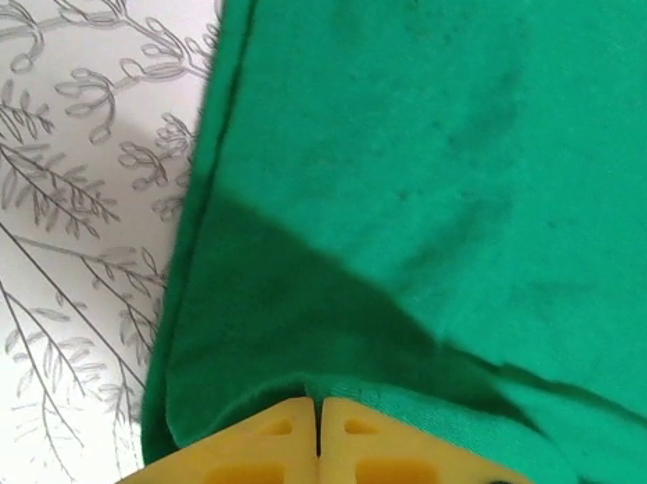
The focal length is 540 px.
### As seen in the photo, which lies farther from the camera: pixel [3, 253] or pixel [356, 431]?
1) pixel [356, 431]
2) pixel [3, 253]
2)

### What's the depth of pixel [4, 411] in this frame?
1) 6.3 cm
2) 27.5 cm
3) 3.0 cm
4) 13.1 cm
4)

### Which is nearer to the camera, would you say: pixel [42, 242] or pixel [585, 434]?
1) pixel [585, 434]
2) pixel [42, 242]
2)

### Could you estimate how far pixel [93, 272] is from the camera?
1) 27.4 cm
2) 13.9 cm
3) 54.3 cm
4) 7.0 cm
2)

